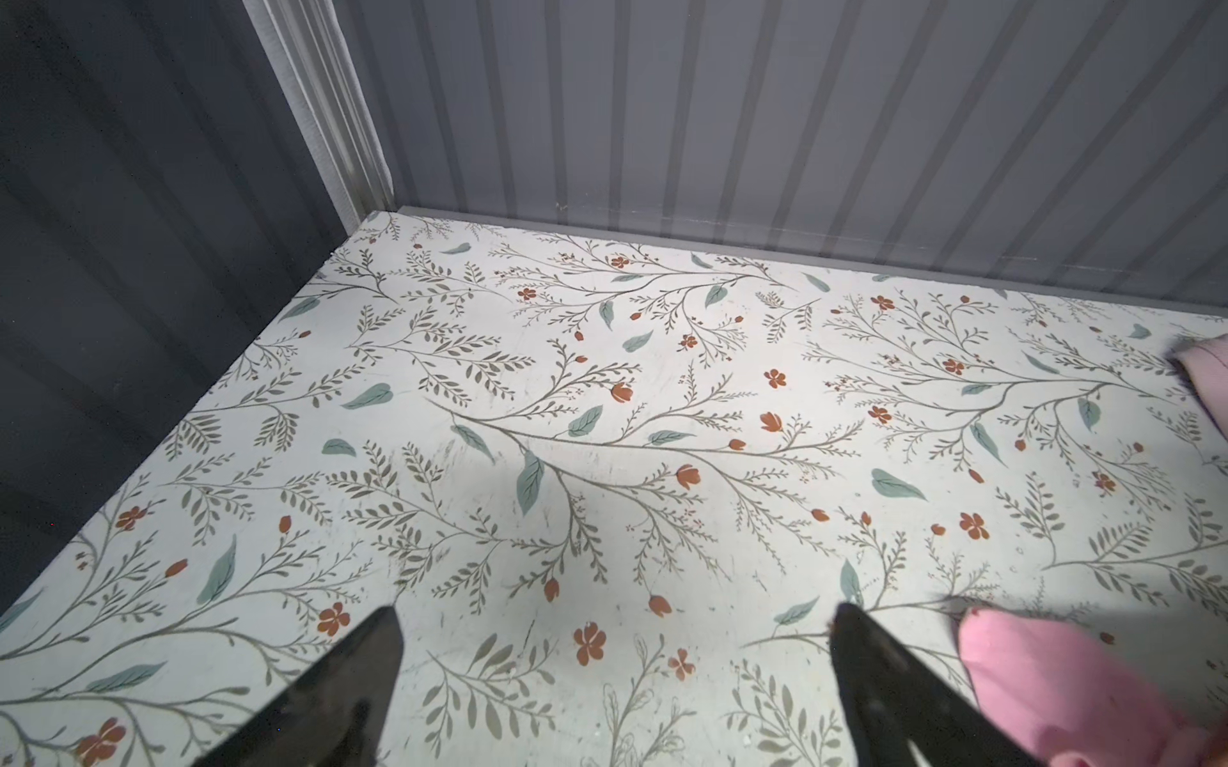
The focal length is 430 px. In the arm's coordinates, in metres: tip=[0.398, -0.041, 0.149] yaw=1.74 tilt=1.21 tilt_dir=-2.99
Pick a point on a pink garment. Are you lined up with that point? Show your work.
Pink garment: pixel (1063, 684)
Spot straight below the gripper: (600, 720)
Offset right in the picture ≈ 0.227 m
Offset up in the picture ≈ 0.011 m
Picture right, in the arm's axes = (cos(yaw), sin(yaw)) = (cos(1.74), sin(1.74)) = (-0.168, 0.986)
Picture up, in the arm's axes = (-sin(yaw), cos(yaw)) = (-0.986, -0.168)
Move = offset right · picture right + offset up · picture up = 0.227 · (-0.168, 0.986) + 0.011 · (-0.986, -0.168) = (-0.049, 0.222) m
New position = tip + move = (0.398, -0.041) + (-0.049, 0.222) = (0.349, 0.181) m
Distance to move = √((-0.049)² + 0.222²) = 0.227 m
Lined up (within 0.02 m)? 0.227 ≥ 0.02, so no
